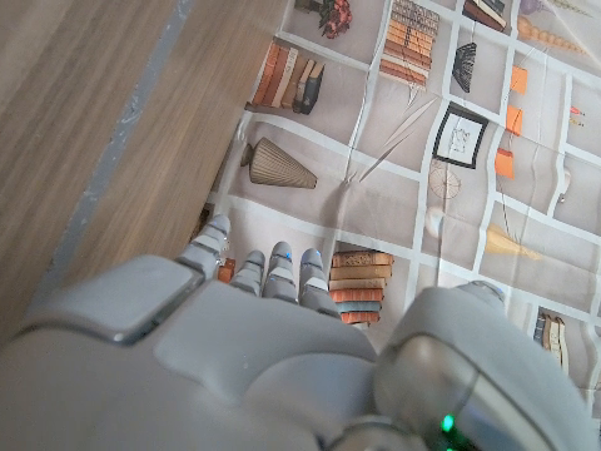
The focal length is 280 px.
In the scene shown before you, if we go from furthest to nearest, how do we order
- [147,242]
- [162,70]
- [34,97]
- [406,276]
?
[406,276] > [147,242] > [162,70] > [34,97]

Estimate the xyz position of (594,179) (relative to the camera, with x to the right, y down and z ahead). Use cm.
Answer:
(67.1, -9.6, 60.9)

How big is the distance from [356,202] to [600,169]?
602 mm

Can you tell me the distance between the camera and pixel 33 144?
14.2cm

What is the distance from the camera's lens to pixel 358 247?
19.39 inches

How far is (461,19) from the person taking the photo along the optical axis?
0.612 m

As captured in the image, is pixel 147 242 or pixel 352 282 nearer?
pixel 147 242

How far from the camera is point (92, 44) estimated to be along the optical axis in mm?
155

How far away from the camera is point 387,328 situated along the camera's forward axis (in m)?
0.483

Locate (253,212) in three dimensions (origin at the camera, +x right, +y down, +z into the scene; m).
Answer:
(-0.078, -0.020, 0.476)

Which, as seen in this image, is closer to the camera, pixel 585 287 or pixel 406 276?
pixel 406 276

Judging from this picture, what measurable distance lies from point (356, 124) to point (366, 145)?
4.2 cm

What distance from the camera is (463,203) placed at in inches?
21.12

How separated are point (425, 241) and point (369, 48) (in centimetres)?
37.4

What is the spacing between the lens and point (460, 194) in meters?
0.541

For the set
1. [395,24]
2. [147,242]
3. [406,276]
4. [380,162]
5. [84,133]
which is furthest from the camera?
[395,24]

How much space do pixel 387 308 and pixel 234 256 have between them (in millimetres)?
277

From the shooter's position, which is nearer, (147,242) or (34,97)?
(34,97)

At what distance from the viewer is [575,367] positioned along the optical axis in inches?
21.21

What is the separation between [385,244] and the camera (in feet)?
1.620

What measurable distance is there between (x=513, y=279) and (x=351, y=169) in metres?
0.395

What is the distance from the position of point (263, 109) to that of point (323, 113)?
110mm

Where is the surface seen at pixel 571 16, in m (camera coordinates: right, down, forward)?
(0.654, -0.464, 0.658)
